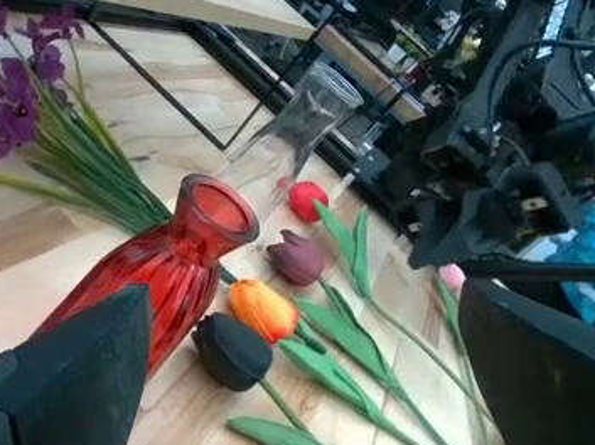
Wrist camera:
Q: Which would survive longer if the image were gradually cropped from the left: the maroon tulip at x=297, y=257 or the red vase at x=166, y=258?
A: the maroon tulip
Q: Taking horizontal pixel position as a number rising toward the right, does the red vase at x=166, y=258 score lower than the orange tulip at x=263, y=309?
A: yes
